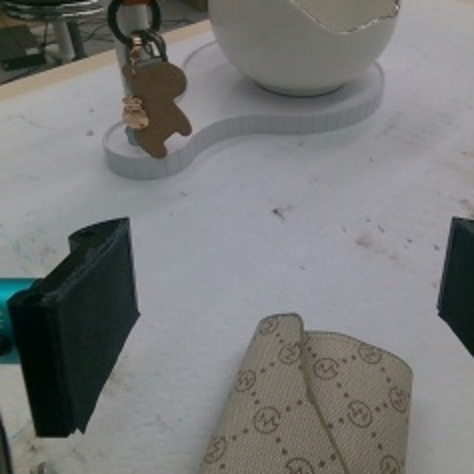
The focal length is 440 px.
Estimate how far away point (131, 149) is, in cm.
27.1
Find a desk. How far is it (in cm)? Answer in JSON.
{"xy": [427, 201], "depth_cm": 26.1}
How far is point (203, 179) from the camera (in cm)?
27.3
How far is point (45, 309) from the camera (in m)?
0.064
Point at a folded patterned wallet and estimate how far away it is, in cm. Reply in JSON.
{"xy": [311, 411], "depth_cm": 13.3}
